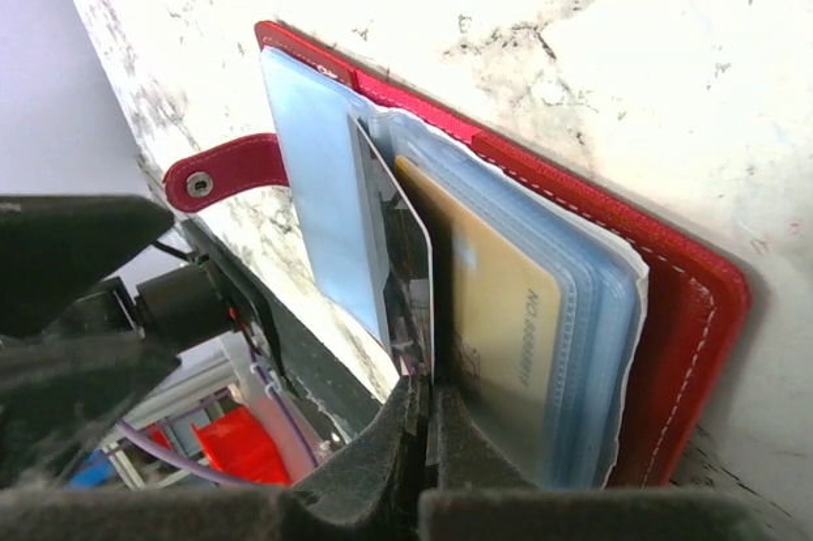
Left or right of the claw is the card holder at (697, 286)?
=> right
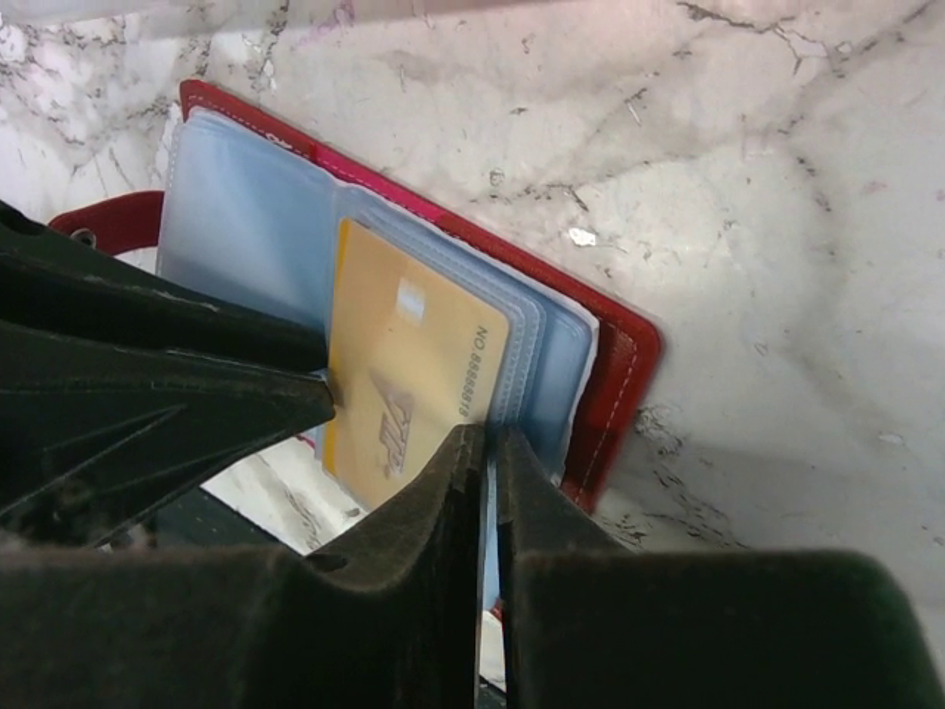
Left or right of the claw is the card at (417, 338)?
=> left
